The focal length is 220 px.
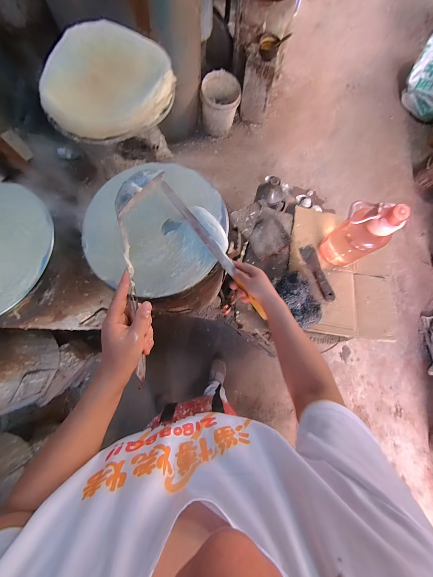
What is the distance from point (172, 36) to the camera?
3.753 feet

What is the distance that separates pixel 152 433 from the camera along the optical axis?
304mm

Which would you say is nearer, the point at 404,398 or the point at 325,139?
the point at 404,398

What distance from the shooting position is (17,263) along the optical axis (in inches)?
19.77

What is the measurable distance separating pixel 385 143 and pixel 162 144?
6.444ft

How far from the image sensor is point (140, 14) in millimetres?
1030

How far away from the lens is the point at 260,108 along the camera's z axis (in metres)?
1.66

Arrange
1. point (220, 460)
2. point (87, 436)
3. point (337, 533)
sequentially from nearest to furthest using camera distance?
point (337, 533) → point (220, 460) → point (87, 436)

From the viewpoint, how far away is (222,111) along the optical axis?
1514 mm

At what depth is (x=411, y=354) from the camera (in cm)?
133.9

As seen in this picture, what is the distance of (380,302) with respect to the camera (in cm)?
63.2

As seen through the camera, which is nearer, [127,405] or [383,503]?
[383,503]

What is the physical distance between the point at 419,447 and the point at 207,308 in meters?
1.45

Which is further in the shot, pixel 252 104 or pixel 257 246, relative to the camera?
pixel 252 104

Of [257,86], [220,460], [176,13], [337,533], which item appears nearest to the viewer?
[337,533]

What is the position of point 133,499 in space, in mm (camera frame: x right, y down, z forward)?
(-82, 209, 215)

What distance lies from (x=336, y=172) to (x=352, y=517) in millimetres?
2032

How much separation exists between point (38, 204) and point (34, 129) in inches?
60.31

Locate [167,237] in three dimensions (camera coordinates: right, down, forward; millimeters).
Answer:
(-125, -131, 552)

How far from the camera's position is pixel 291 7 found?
1389 millimetres

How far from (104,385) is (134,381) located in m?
1.03

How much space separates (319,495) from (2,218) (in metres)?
0.78

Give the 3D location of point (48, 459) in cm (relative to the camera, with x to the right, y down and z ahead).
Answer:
(-20.6, 21.0, 26.6)
